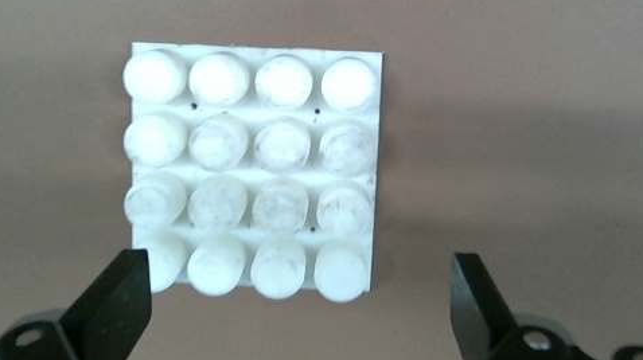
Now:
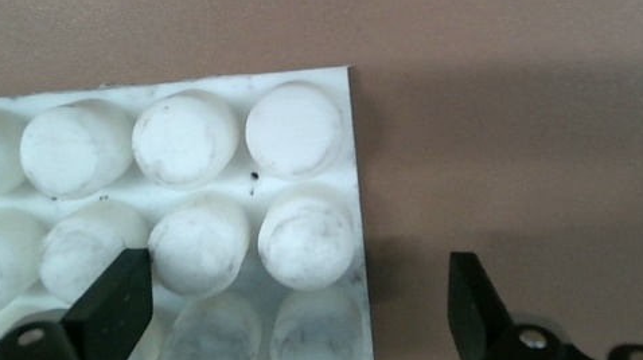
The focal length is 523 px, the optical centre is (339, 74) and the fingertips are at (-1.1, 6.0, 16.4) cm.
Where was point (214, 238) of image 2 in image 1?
[296, 140]
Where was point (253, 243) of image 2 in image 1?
[313, 150]
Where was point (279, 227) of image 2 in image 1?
[333, 139]
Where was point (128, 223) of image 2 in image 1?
[241, 129]
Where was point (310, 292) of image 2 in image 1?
[345, 179]
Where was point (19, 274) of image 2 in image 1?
[177, 148]
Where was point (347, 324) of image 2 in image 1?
[364, 202]
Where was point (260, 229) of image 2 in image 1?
[320, 140]
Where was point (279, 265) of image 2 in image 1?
[330, 160]
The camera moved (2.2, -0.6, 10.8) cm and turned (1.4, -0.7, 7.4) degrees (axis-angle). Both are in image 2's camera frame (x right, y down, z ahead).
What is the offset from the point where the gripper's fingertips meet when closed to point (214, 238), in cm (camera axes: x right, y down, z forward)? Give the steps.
In image 1: (296, 140)
Lens distortion: small
Without the rotation = (296, 140) rotated by (-1.4, 0.7, -7.4) degrees = (312, 158)
Disparity in x = 312 - 214 = 98 px
Pixels from centre = 312 - 339 = -27 px
Depth = (focal length * move right - pixels from centre * move ahead) / disparity = (523 * 2.2 - (-27) * 10.8) / 98 = (1150.6 - (-291.6)) / 98 = 1442.2 / 98 = 14.7 cm
Right of the camera = (x - centre x) * depth / focal length = (214 - 339) * 14.7 / 523 = -3.5 cm
Down from the camera = (y - centre y) * depth / focal length = (238 - 74) * 14.7 / 523 = 4.6 cm
Offset = (right, down, depth) - fingertips = (-3.5, 4.6, 14.7) - (-1.1, 6.0, 16.4) = (-2.4, -1.4, -1.7) cm
Would closing now pinch that exact spot? maybe
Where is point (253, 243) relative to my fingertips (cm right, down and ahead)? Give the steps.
In image 1: (313, 150)
Lens distortion: small
Without the rotation = (313, 150) rotated by (-1.4, 0.7, -7.4) degrees = (330, 165)
Disparity in y = 165 - 243 = -78 px
Pixels from centre = 165 - 74 = 91 px
Depth = (focal length * move down - pixels from centre * move ahead) / disparity = (523 * (-0.6) - 91 * 10.8) / (-78) = (-313.8 - 982.8) / (-78) = -1296.6 / (-78) = 16.6 cm
Right of the camera = (x - centre x) * depth / focal length = (253 - 339) * 16.6 / 523 = -2.7 cm
Down from the camera = (y - centre y) * depth / focal length = (243 - 74) * 16.6 / 523 = 5.4 cm
Offset = (right, down, depth) - fingertips = (-2.7, 5.4, 16.6) - (-1.1, 6.0, 16.4) = (-1.6, -0.6, 0.2) cm
Would closing now pinch that exact spot? yes
